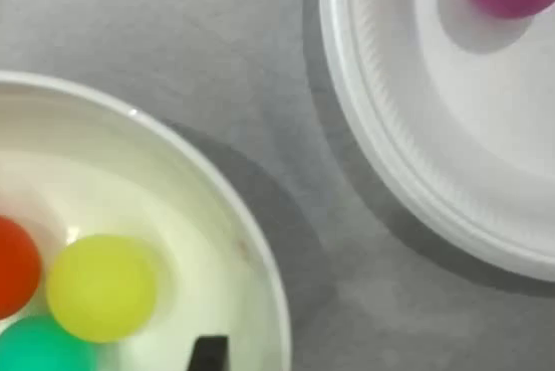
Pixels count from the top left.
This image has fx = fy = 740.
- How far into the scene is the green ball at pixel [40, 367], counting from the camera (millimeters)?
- 268 millimeters
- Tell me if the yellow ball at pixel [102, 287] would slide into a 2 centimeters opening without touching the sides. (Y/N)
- N
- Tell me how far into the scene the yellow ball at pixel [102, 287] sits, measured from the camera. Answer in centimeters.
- 26.6 centimeters
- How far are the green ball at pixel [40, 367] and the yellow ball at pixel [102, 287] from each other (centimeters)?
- 3.7 centimeters
